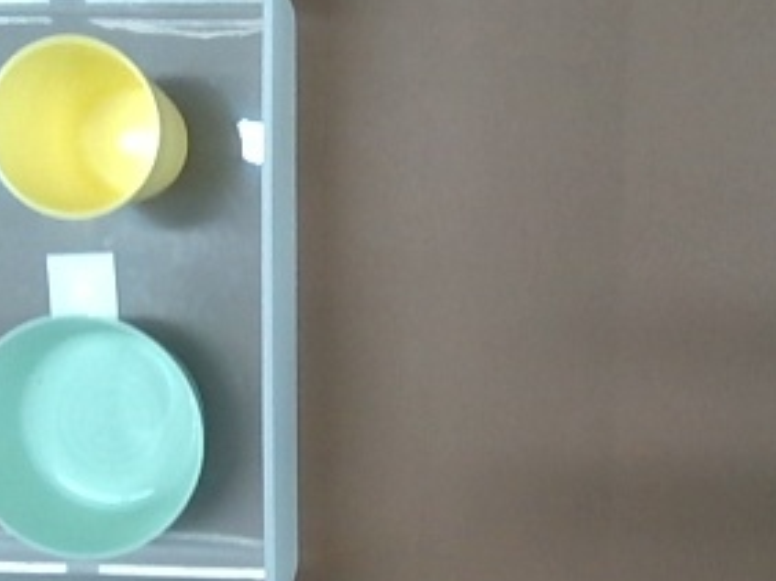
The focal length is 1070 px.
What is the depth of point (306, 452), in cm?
55.8
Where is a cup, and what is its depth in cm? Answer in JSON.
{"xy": [86, 136], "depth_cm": 53.4}
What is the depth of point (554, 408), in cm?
55.1
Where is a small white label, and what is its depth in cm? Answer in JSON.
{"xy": [81, 279], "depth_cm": 55.1}
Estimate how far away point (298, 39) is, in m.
0.534
